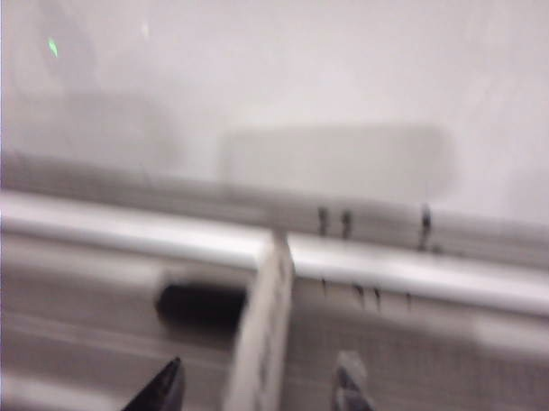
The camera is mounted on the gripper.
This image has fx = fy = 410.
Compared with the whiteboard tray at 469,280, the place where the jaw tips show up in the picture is lower.
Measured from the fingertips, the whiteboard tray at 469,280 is 9 centimetres away.
